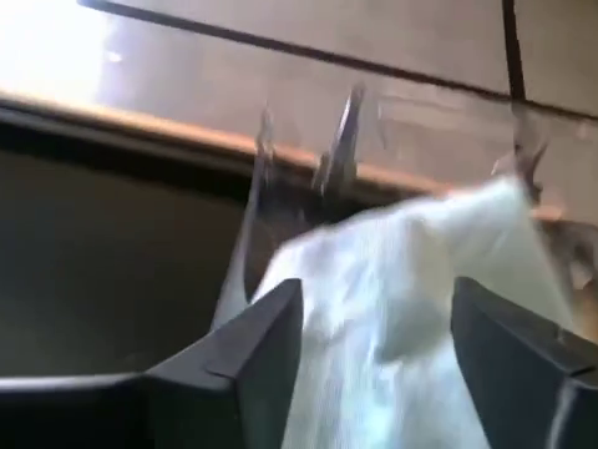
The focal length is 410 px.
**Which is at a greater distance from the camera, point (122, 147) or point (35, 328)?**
point (122, 147)

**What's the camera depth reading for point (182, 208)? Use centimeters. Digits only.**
26.3

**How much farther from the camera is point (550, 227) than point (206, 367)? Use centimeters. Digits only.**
19.8

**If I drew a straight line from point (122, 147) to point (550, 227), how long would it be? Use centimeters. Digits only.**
28.6

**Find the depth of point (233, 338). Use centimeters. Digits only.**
7.2

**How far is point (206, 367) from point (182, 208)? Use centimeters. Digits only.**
21.2

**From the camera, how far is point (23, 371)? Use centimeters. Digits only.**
20.7

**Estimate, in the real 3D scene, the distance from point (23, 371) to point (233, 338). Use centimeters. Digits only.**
18.7

